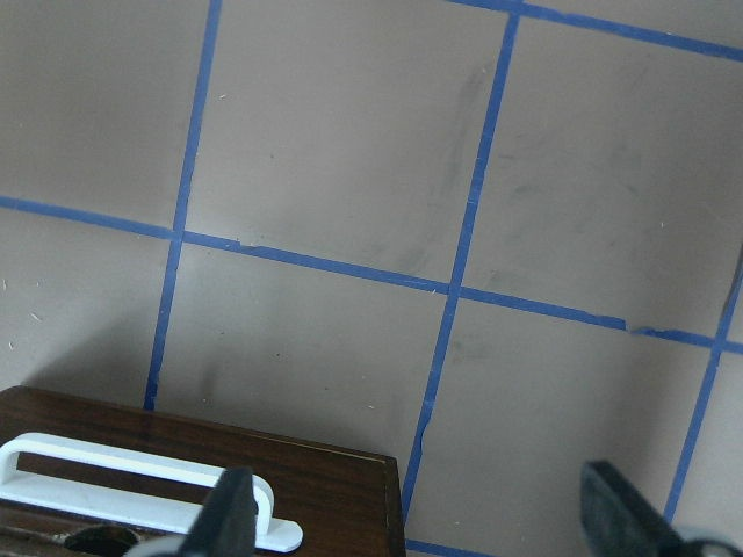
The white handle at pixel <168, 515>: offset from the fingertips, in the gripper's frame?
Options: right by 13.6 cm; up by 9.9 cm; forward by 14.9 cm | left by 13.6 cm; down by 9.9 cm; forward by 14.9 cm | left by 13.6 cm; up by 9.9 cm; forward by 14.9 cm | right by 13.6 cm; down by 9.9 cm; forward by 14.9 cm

left by 13.6 cm; down by 9.9 cm; forward by 14.9 cm

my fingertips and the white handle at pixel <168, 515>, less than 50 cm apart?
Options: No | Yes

Yes

